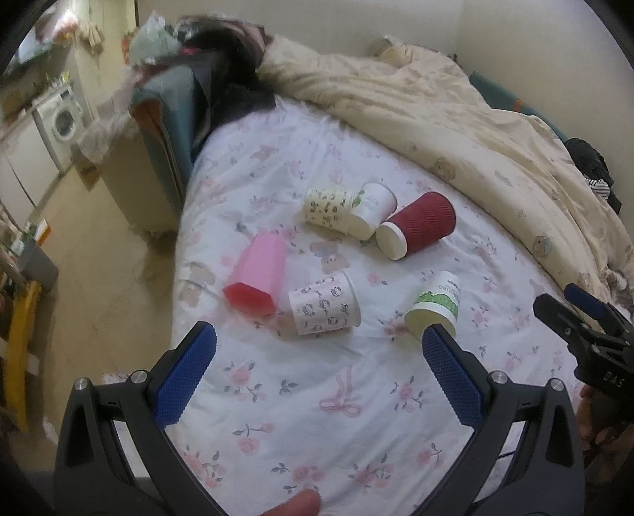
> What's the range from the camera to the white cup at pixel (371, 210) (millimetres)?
Roughly 352 mm.
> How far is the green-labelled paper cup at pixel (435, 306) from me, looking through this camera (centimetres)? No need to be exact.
Roughly 26 cm.
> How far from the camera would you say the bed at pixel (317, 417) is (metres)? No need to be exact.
Roughly 0.23 m.
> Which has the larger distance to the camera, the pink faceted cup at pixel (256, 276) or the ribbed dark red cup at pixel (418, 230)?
The ribbed dark red cup.
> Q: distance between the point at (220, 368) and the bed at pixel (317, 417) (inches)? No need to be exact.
Roughly 5 in.
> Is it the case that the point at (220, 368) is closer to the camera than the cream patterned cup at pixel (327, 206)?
Yes.
